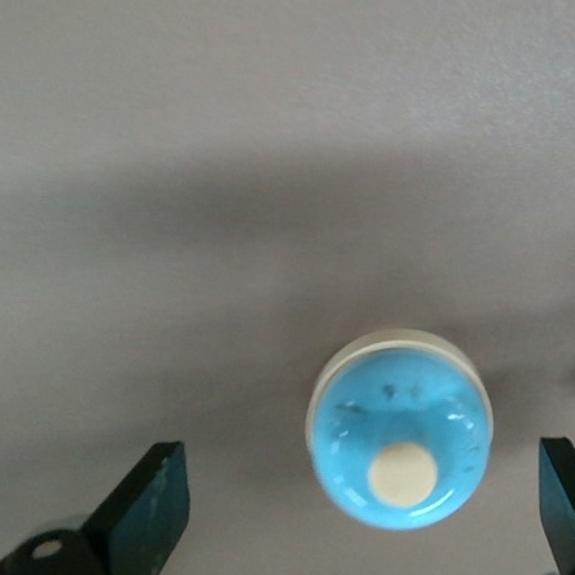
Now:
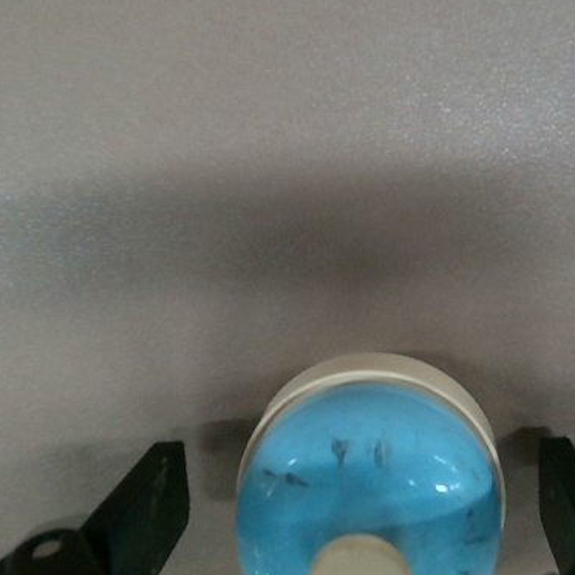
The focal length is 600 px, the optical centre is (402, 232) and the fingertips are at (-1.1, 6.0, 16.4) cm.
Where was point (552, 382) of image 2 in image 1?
[524, 348]
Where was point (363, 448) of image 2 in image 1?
[404, 390]
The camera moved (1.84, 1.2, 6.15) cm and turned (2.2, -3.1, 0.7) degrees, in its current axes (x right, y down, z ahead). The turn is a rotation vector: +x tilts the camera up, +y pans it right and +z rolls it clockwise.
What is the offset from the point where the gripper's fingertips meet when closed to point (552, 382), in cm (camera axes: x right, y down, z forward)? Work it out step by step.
In image 1: (524, 348)
Lens distortion: small
Without the rotation = (524, 348) rotated by (-2.2, 3.1, -0.7) degrees = (561, 372)
Disparity in y = 372 - 382 = -10 px
Pixels from centre = 372 - 232 = 140 px
Depth = (focal length · move down - pixels from centre · move ahead) / disparity = (600 · 1.2 - 140 · 6.15) / (-10) = (720 - 861) / (-10) = -141 / (-10) = 14.1 cm
Right of the camera = (x - centre x) · depth / focal length = (552 - 402) · 14.1 / 600 = 3.5 cm
Down from the camera = (y - centre y) · depth / focal length = (382 - 232) · 14.1 / 600 = 3.5 cm
Offset = (right, down, depth) - fingertips = (3.5, 3.5, 14.1) - (-1.1, 6.0, 16.4) = (4.6, -2.5, -2.3) cm
Between the fingers? no
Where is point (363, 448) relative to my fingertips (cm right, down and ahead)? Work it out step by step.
In image 1: (404, 390)
Lens distortion: small
Without the rotation = (404, 390) rotated by (-2.2, 3.1, -0.7) degrees = (439, 415)
Disparity in x = 439 - 363 = 76 px
Pixels from centre = 439 - 402 = 37 px
Depth = (focal length · move right - pixels from centre · move ahead) / disparity = (600 · 1.84 - 37 · 6.15) / 76 = (1104 - 227.55) / 76 = 876.45 / 76 = 11.5 cm
Right of the camera = (x - centre x) · depth / focal length = (363 - 402) · 11.5 / 600 = -0.7 cm
Down from the camera = (y - centre y) · depth / focal length = (448 - 232) · 11.5 / 600 = 4.1 cm
Offset = (right, down, depth) - fingertips = (-0.7, 4.1, 11.5) - (-1.1, 6.0, 16.4) = (0.4, -1.9, -4.9) cm
Between the fingers? no
